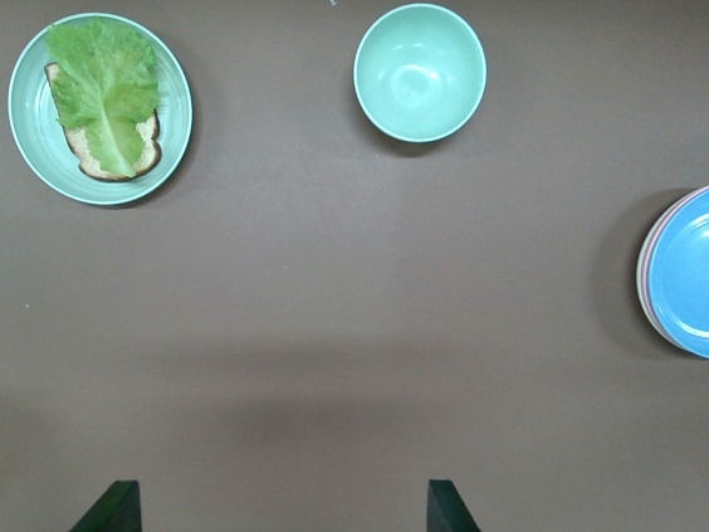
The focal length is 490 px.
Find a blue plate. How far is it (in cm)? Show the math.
Position in the image: (681, 258)
Endpoints: (680, 210), (680, 345)
Size in pixels = 345 − 210 = 135 px
Physical size ≈ 15.0 cm
Distance from the camera = focal length × physical size ÷ size in pixels = 490 × 15.0 ÷ 135 = 54.4 cm
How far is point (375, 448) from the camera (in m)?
0.592
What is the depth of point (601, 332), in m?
0.573
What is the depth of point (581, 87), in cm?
53.8
